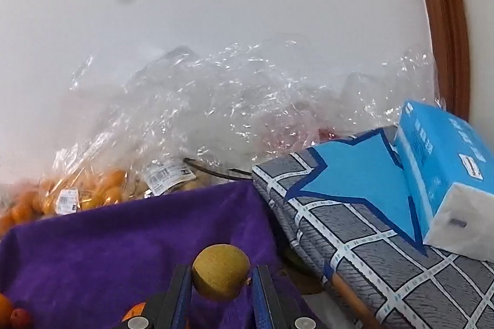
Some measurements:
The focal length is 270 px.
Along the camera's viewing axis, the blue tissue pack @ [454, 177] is 11.8 cm out.
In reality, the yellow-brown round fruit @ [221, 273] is 2.5 cm wide.
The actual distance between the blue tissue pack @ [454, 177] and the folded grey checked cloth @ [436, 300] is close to 7.4 cm.
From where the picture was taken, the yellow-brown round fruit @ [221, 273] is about 11.2 cm away.
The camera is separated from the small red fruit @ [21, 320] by 17.8 cm.
